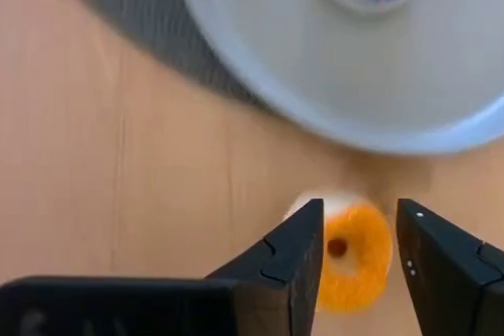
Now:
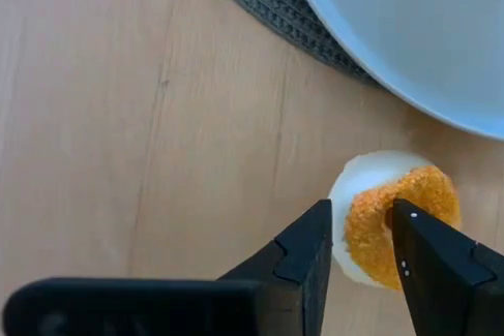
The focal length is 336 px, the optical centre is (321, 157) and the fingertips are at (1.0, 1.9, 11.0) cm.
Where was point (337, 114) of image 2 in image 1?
[278, 153]
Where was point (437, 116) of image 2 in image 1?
[364, 145]
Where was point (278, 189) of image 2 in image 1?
[236, 219]
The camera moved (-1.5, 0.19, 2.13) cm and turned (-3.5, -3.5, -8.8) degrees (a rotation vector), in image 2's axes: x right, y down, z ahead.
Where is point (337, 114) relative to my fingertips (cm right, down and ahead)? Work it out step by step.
Match in image 1: (278, 153)
Lens distortion: small
Corrected for the turn = (278, 153) rotated by (3.5, 3.5, 8.8) degrees = (301, 128)
Parallax in x = 301 - 337 = -36 px
Pixels from centre = 301 - 321 = -20 px
Depth = (focal length * move right - pixels from centre * move ahead) / parallax = (336 * (-1.5) - (-20) * 2.13) / (-36) = (-504 - (-42.6)) / (-36) = -461.4 / (-36) = 12.8 cm
Right of the camera = (x - centre x) * depth / focal length = (337 - 321) * 12.8 / 336 = 0.6 cm
Down from the camera = (y - centre y) * depth / focal length = (114 - 157) * 12.8 / 336 = -1.6 cm
From the fingertips = (right, down, depth) - fingertips = (0.6, -1.6, 12.8) - (1.0, 1.9, 11.0) = (-0.4, -3.5, 1.8) cm
Between the fingers? no
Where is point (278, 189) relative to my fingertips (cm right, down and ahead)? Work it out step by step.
Match in image 1: (236, 219)
Lens distortion: small
Corrected for the turn = (236, 219) rotated by (3.5, 3.5, 8.8) degrees = (251, 186)
Parallax in x = 251 - 278 = -27 px
Pixels from centre = 251 - 321 = -70 px
Depth = (focal length * move right - pixels from centre * move ahead) / parallax = (336 * (-1.5) - (-70) * 2.13) / (-27) = (-504 - (-149.1)) / (-27) = -354.9 / (-27) = 13.1 cm
Right of the camera = (x - centre x) * depth / focal length = (278 - 321) * 13.1 / 336 = -1.7 cm
Down from the camera = (y - centre y) * depth / focal length = (189 - 157) * 13.1 / 336 = 1.2 cm
From the fingertips = (right, down, depth) - fingertips = (-1.7, 1.2, 13.1) - (1.0, 1.9, 11.0) = (-2.7, -0.7, 2.1) cm
Between the fingers? no
